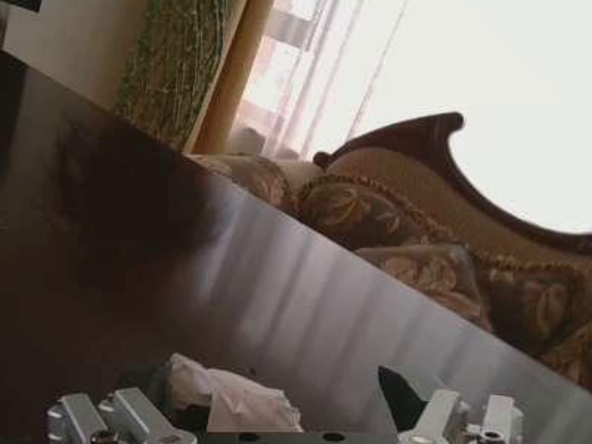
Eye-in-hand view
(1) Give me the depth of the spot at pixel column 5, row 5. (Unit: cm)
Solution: 219.5 centimeters
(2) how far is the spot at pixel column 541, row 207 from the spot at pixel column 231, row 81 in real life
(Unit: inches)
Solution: 54.1 inches
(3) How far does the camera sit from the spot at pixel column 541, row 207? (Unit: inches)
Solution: 80.3 inches
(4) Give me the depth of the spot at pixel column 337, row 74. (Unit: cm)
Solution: 240.8 centimeters
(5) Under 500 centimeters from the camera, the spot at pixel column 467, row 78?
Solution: yes
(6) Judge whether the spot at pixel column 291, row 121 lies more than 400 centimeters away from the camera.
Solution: no
